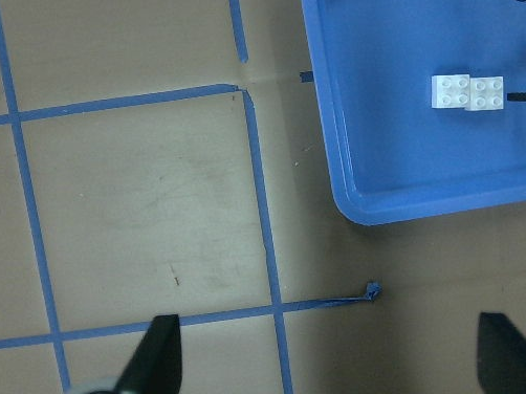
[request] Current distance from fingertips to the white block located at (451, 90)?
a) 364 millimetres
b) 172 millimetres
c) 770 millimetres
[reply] a
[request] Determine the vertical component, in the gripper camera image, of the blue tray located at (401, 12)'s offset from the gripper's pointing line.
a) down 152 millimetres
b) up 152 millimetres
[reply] b
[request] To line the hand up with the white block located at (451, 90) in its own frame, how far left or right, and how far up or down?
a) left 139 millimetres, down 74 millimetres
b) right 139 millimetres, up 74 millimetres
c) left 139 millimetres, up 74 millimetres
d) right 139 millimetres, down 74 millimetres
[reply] b
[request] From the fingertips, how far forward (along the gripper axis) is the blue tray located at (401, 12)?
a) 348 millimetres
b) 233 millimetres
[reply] a
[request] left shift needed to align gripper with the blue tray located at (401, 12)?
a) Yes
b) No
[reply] b
